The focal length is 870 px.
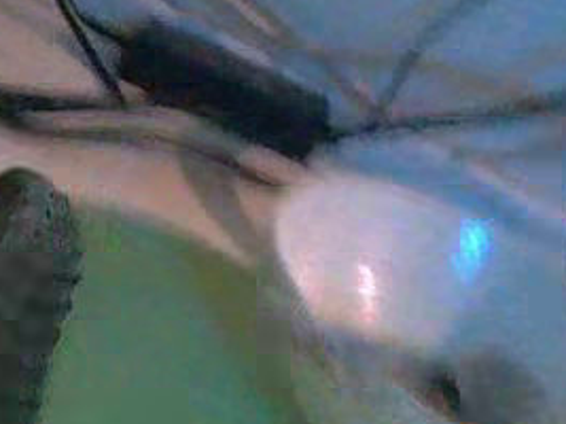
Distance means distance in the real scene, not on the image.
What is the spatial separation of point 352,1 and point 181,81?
116 millimetres

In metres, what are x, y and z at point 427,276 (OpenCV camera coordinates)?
(0.055, 0.025, 0.333)

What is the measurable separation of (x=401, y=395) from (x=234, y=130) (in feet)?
1.016

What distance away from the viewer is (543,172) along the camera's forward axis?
1.750 ft

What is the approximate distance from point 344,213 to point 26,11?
30.1 centimetres

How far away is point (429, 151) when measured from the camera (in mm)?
543

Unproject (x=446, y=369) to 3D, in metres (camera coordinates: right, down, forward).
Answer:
(0.060, 0.058, 0.322)

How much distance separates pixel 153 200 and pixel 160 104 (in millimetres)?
113

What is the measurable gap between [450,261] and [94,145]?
18.3 centimetres

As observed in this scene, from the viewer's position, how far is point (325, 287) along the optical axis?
0.995 ft

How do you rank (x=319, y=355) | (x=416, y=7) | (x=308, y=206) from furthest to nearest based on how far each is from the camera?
(x=416, y=7), (x=308, y=206), (x=319, y=355)

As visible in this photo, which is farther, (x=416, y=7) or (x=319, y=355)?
(x=416, y=7)

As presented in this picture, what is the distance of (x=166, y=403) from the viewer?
0.270 metres

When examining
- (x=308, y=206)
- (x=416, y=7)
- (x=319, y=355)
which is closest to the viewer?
(x=319, y=355)

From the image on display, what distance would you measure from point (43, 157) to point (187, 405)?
160 millimetres

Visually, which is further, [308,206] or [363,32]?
[363,32]

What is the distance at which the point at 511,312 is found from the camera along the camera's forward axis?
0.332m

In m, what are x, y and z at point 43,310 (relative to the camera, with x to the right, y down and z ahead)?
(-0.025, 0.010, 0.088)

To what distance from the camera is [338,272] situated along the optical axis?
1.019ft

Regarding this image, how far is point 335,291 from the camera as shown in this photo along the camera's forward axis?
309 mm

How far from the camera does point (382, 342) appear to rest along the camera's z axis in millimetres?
320

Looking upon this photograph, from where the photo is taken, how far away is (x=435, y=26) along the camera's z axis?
1.668 feet
